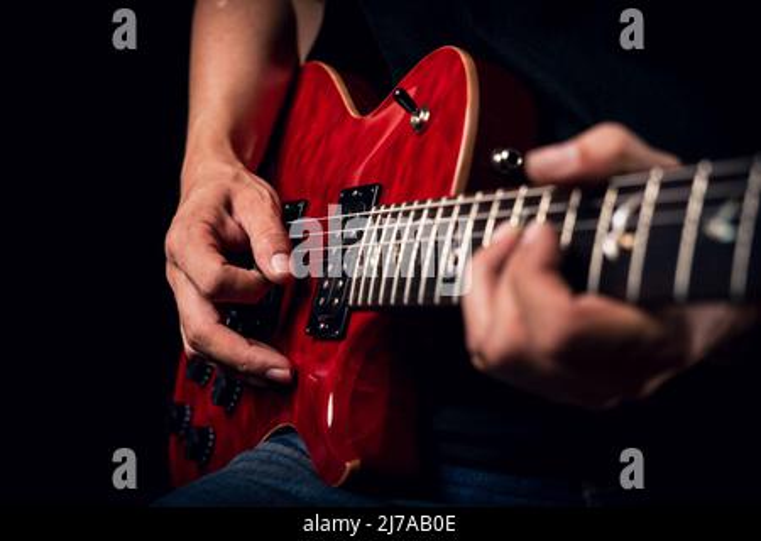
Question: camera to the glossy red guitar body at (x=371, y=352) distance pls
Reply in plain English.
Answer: 0.668 m from the camera.

